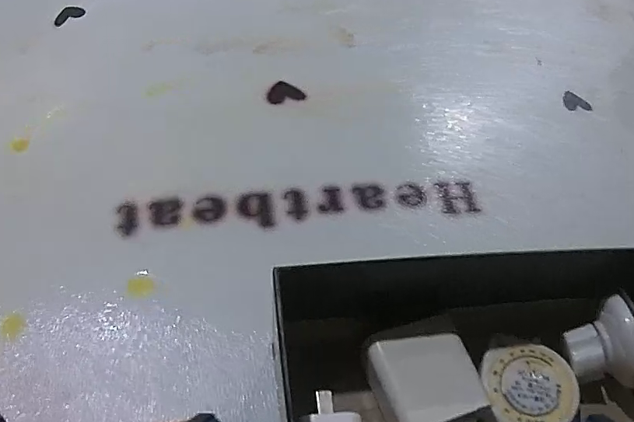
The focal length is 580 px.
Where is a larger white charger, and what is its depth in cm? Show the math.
Location: (422, 384)
Endpoints: (377, 400), (471, 359)
Size in pixels = √((471 − 377)² + (400 − 359)²) = 103 px
Physical size ≈ 4.7 cm
Depth = focal length × physical size ÷ size in pixels = 580 × 4.7 ÷ 103 = 26.5 cm
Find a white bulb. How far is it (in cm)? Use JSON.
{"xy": [612, 346], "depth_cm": 27.9}
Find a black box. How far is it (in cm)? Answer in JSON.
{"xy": [473, 259], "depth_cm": 25.6}
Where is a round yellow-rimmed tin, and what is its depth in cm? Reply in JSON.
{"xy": [528, 388], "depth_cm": 27.9}
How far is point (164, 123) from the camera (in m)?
0.353
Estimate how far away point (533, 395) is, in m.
0.277
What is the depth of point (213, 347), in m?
0.280
